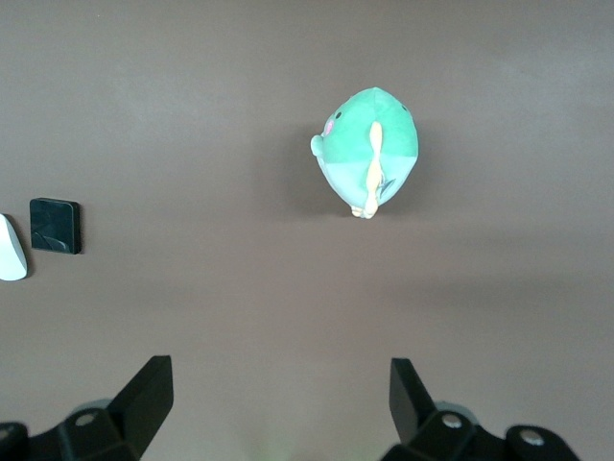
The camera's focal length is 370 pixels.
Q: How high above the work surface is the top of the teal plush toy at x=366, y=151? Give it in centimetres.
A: Its top is 18.6 cm up.
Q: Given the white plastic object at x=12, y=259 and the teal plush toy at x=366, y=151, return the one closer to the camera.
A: That would be the teal plush toy.
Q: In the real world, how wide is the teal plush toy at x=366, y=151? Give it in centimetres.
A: Maybe 11.4 cm.
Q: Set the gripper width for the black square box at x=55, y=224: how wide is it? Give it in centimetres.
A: Around 7.8 cm across.
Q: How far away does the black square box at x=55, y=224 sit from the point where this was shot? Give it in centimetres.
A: About 59.0 cm from the camera.
